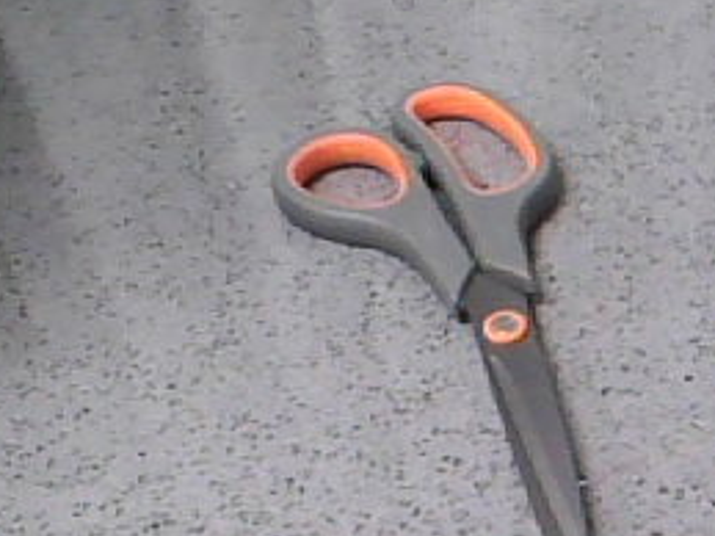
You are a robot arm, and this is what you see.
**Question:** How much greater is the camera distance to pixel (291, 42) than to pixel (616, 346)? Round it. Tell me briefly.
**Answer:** Something like 15 cm.

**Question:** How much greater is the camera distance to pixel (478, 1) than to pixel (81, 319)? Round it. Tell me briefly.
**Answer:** Something like 11 cm.

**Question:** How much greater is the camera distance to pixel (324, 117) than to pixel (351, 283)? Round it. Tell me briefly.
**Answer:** Something like 7 cm.

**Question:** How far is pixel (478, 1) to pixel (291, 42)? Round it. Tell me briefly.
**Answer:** Around 7 cm.

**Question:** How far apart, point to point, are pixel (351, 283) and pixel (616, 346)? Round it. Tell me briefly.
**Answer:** roughly 8 cm

